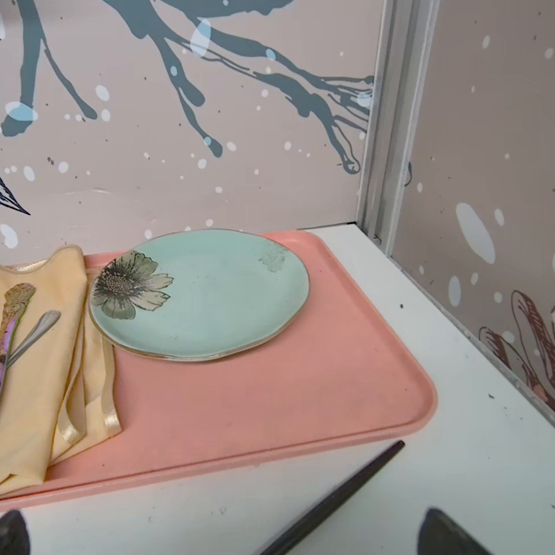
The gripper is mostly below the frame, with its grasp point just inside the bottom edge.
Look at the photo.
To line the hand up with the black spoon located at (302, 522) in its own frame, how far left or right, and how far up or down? Right 41 mm and down 98 mm.
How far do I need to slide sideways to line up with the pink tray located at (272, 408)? Right 32 mm.
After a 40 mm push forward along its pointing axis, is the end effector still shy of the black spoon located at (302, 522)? Yes.
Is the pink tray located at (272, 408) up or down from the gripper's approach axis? Down.
